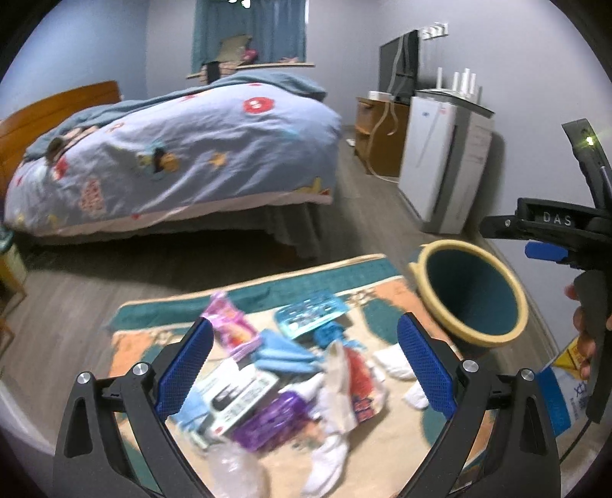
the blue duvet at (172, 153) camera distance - 20 inches
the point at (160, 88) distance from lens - 86 inches
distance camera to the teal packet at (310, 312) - 13 inches
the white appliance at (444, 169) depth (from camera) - 30 inches
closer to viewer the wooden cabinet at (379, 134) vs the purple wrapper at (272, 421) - The purple wrapper
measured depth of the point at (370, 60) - 83 inches
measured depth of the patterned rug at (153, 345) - 11 inches
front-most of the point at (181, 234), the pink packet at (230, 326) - The pink packet at (230, 326)
